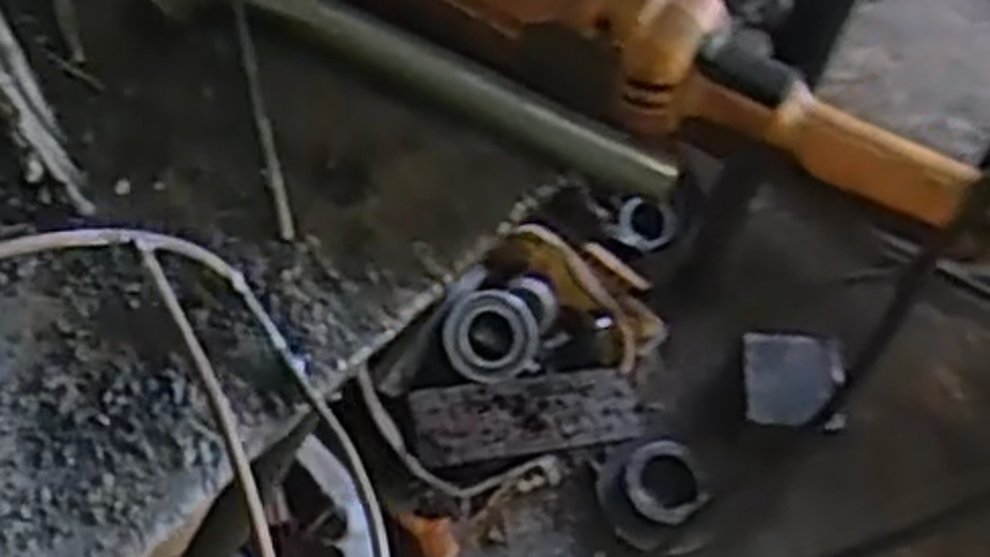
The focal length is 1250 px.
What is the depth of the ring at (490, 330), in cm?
121.2
